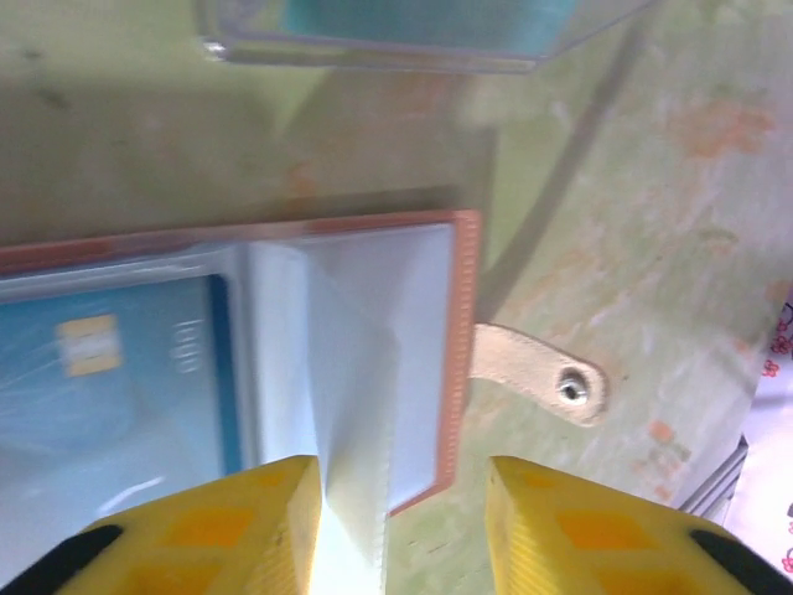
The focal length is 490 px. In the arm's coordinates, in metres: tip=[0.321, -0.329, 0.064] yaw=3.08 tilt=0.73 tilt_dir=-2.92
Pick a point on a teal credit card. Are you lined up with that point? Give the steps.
Teal credit card: at (112, 372)
Going straight down, the gripper lands at: (307, 379)
Error right in the image ≈ -0.041 m
Error up in the image ≈ 0.016 m
Image right, in the arm's axes = (cos(yaw), sin(yaw)) = (cos(3.08), sin(3.08)) = (-0.998, 0.062)
Image up, in the arm's axes = (-sin(yaw), cos(yaw)) = (-0.062, -0.998)
Move = error right × image right + error up × image up = -0.041 × (-0.998, 0.062) + 0.016 × (-0.062, -0.998) = (0.040, -0.019) m
Goal = tip + move = (0.321, -0.329) + (0.040, -0.019) = (0.361, -0.348) m
Distance to move = √(0.040² + (-0.019)²) = 0.044 m
Lined up (within 0.02 m)? 0.044 ≥ 0.02, so no
